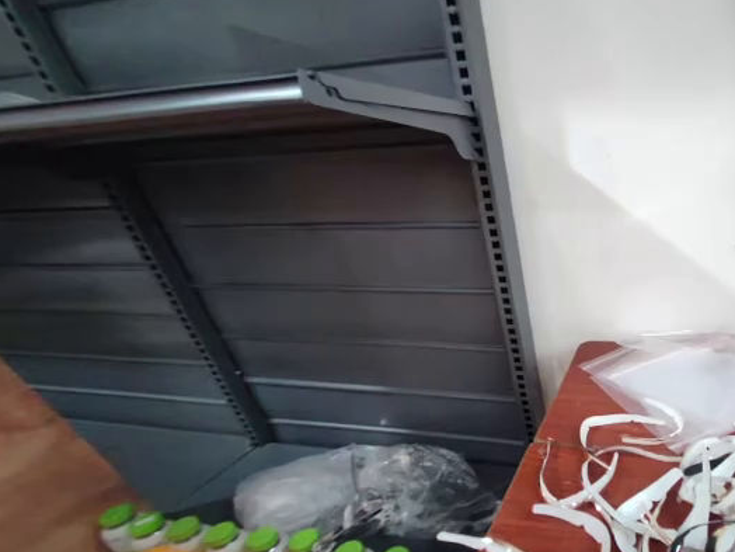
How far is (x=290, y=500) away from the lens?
99.4cm

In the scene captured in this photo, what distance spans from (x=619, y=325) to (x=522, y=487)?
1.275 ft

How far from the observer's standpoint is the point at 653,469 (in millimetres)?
390

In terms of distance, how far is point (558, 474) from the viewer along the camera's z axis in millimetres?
443

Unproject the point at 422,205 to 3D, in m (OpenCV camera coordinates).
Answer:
(0.085, -0.152, 0.761)

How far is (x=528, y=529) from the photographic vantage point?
15.12 inches

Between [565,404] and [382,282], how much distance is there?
0.476 metres

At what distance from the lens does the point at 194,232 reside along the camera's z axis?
1071 mm

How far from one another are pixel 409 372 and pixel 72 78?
84.6 centimetres

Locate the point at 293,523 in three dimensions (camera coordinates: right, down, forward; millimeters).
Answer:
(-118, 604, 961)

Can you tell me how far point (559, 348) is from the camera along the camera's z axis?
0.763 metres

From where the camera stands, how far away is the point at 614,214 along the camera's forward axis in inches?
23.12

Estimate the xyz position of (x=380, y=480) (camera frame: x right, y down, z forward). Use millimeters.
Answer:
(29, 539, 964)

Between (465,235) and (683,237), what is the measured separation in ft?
1.168

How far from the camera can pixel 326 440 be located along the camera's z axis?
1.252 meters

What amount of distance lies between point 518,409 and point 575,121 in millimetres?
690

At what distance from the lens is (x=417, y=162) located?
0.714 metres
